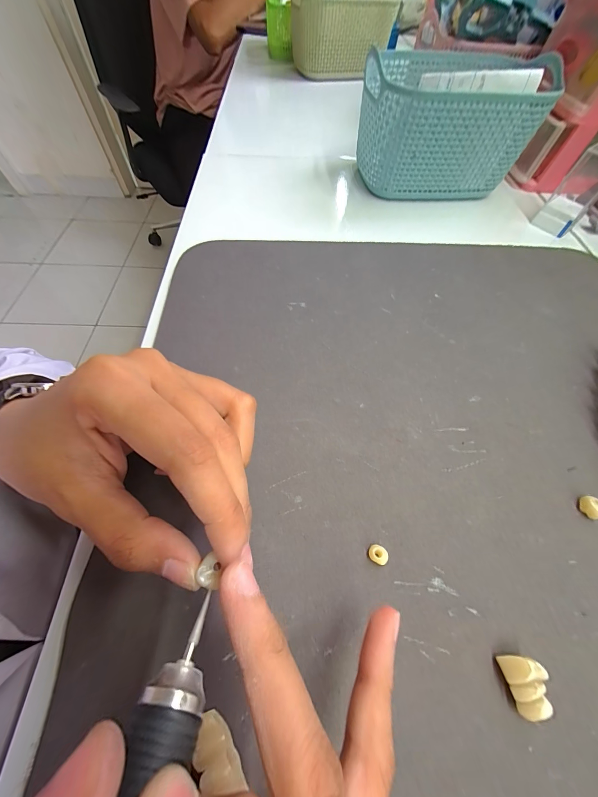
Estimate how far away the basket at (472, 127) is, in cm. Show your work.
Endpoints: (361, 95), (562, 94)
Actual span ~ 19.1 cm
Span in the image = sqrt((562 - 361)**2 + (95 - 94)**2) = 201 px
Focal length ~ 270 px
Distance from the camera = focal length * actual span / span in the image = 270 * 19.1 / 201 = 25.7 cm
